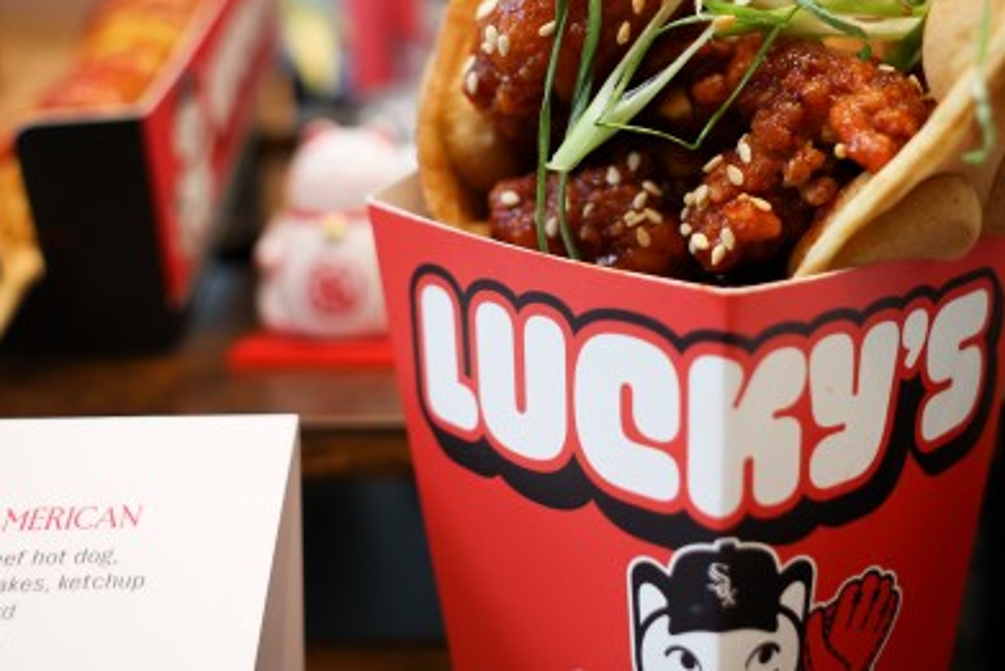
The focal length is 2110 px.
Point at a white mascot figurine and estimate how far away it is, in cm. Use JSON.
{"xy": [327, 235], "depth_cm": 68.4}
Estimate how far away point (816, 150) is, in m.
0.501
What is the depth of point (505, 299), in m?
0.500
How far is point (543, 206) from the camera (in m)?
0.517
